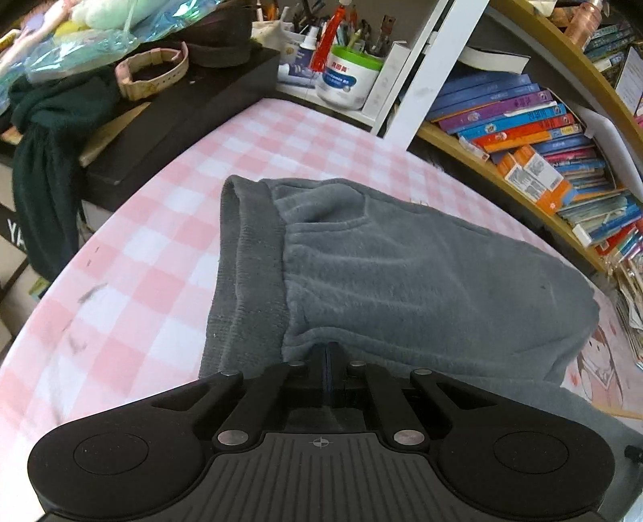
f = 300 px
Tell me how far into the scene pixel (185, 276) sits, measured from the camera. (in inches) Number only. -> 6.6
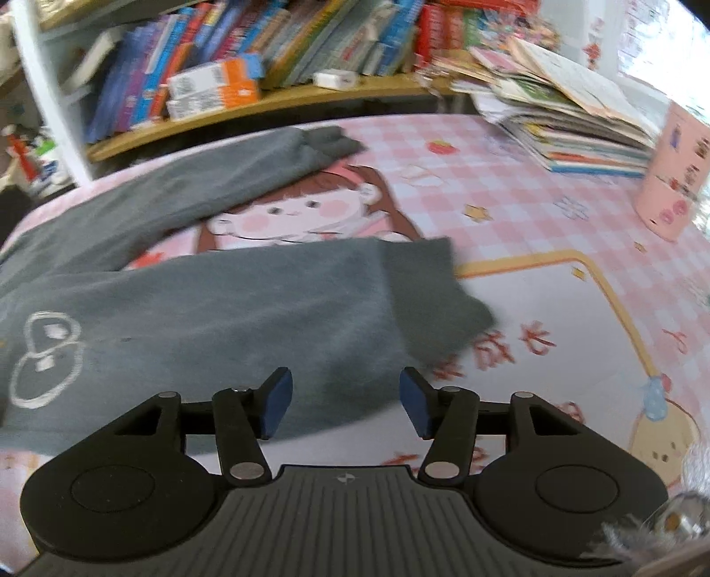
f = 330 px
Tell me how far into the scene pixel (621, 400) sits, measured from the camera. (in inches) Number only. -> 6.3
